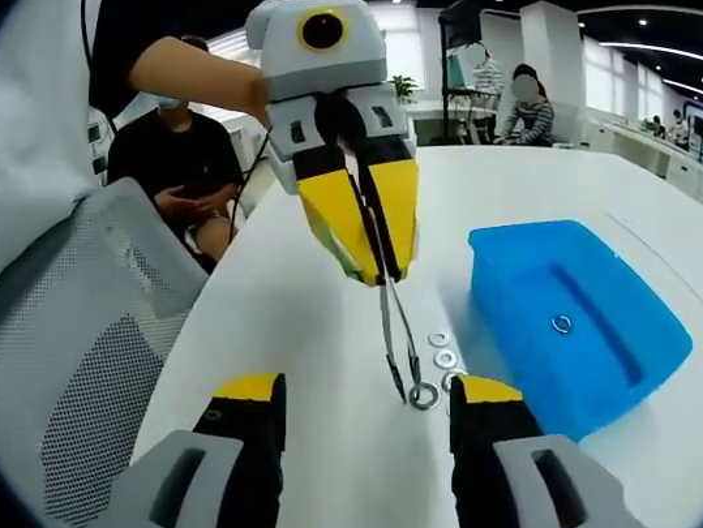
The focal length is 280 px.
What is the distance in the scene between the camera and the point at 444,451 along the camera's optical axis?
0.116 meters

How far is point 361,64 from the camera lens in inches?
5.18

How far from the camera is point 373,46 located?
0.124 metres

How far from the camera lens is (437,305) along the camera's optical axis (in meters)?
0.210

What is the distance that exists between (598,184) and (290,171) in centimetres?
61.3

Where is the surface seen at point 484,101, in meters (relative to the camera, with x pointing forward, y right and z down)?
(1.752, 1.058, -1.318)

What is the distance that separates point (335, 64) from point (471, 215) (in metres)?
0.262

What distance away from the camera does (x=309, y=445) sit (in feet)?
0.431

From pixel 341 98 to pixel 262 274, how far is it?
0.194 meters

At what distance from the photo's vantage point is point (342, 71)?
133 mm

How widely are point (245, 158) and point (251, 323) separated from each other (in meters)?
4.091

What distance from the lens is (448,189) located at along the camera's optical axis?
1.330 ft

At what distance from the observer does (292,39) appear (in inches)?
4.44

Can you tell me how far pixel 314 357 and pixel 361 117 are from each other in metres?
0.156

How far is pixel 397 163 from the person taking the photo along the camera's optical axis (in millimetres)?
107

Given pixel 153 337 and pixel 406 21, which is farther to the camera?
pixel 406 21

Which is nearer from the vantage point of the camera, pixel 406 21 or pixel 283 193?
pixel 283 193

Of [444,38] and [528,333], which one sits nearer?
[528,333]

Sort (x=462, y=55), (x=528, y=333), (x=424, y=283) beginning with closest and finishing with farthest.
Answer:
(x=528, y=333)
(x=424, y=283)
(x=462, y=55)

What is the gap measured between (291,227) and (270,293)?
13.5 cm

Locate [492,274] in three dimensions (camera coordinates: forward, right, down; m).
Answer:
(0.165, 0.092, 0.008)

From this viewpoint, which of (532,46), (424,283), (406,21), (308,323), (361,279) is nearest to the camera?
(361,279)

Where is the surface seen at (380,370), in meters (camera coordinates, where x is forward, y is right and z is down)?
(0.169, 0.018, 0.070)
